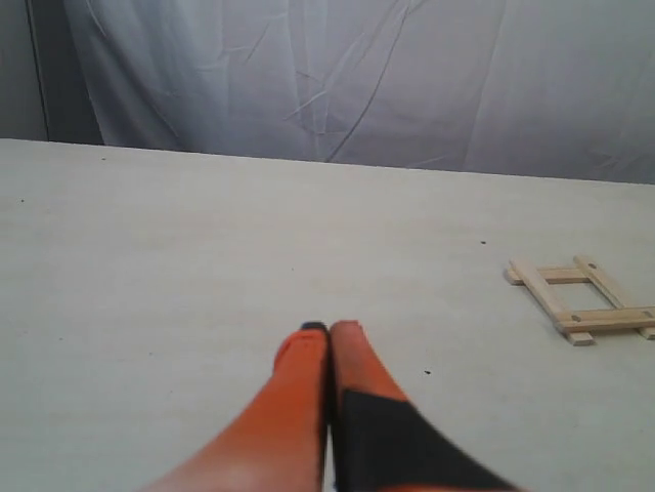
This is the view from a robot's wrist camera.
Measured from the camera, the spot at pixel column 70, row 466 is 0.285 m away.
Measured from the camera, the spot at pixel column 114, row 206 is 0.530 m away.
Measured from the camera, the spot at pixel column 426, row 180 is 0.687 m away.
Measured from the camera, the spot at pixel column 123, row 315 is 0.393 m away.
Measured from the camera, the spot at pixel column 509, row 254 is 0.542 m away.
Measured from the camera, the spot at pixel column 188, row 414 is 0.322 m away.
